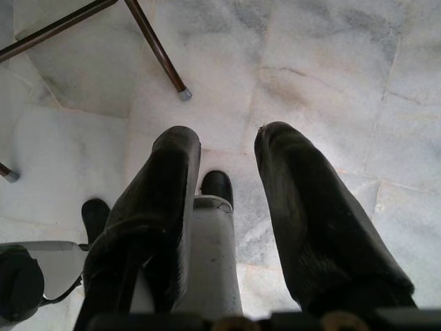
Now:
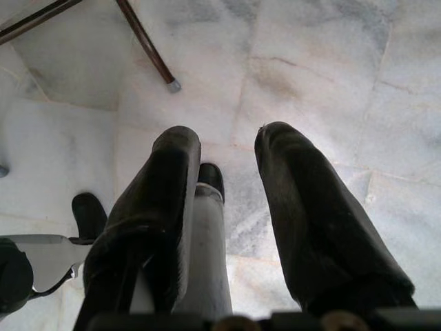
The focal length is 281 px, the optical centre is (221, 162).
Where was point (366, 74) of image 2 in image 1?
[374, 85]
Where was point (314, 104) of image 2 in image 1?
[323, 114]
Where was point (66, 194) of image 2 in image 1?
[76, 200]
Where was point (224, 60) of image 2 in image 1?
[235, 70]
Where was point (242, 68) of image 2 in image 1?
[253, 78]
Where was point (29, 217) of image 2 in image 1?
[38, 223]
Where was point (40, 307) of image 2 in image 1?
[47, 313]
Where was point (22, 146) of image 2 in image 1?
[34, 152]
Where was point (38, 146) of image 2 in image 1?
[49, 152]
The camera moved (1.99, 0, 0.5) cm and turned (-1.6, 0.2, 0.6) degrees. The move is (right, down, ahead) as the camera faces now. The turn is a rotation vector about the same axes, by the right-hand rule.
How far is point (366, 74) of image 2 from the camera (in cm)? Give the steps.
Match in image 1: (374, 85)
Lens distortion: small
With the camera's turn undone = (374, 85) rotated by (1.6, -0.2, -0.6) degrees = (373, 75)
Disparity in x = 373 - 366 = 7 px, too small to triangulate
Estimated depth ≈ 62.2 cm
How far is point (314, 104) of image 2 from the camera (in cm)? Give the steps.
Match in image 1: (323, 114)
Lens distortion: small
With the camera's turn undone = (323, 114) rotated by (1.6, -0.2, -0.6) degrees = (322, 105)
Disparity in x = 322 - 314 = 8 px, too small to triangulate
Estimated depth ≈ 63.1 cm
